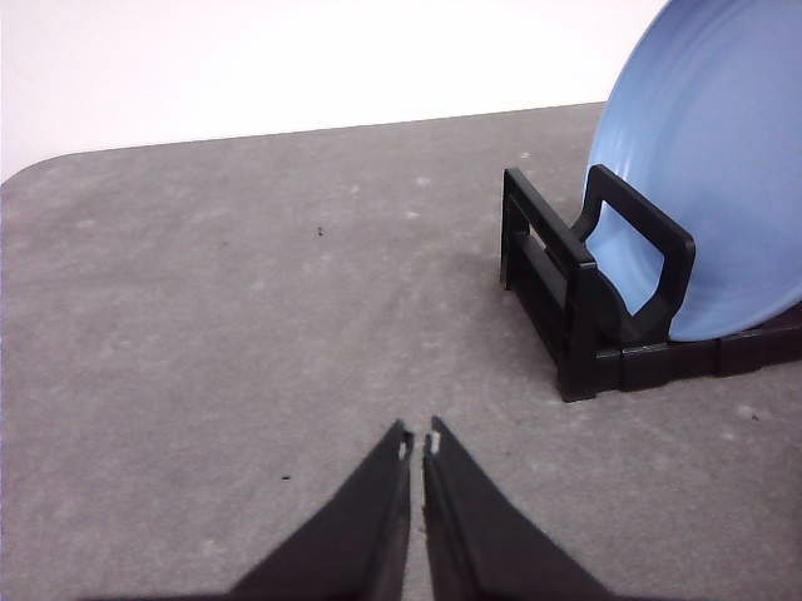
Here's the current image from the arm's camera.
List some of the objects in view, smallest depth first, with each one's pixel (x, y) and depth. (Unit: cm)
1. black dish rack: [595, 346], 27.3 cm
2. light blue plate: [703, 118], 32.3 cm

